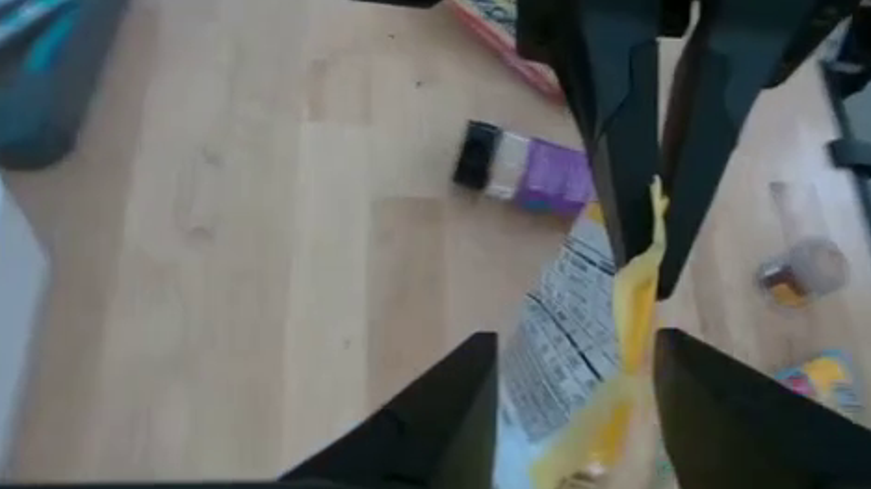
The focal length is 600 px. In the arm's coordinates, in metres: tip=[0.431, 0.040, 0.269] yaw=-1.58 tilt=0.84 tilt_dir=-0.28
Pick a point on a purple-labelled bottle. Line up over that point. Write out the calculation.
Purple-labelled bottle: pixel (530, 171)
Going straight down, the gripper lands at: (402, 477)
Gap right in the image ≈ 0.062 m
Gap up in the image ≈ 0.184 m
Image right, in the arm's axes = (cos(yaw), sin(yaw)) = (cos(-1.58), sin(-1.58)) = (-0.009, -1.000)
Image up, in the arm's axes = (-sin(yaw), cos(yaw)) = (1.000, -0.009)
Move = gap right × image right + gap up × image up = 0.062 × (-0.009, -1.000) + 0.184 × (1.000, -0.009) = (0.183, -0.064) m
Target = tip + move = (0.431, 0.040) + (0.183, -0.064) = (0.614, -0.024) m
Length of the move = √(0.183² + (-0.064)²) = 0.194 m
Lined up before the move (within 0.02 m)? 0.194 ≥ 0.02, so no
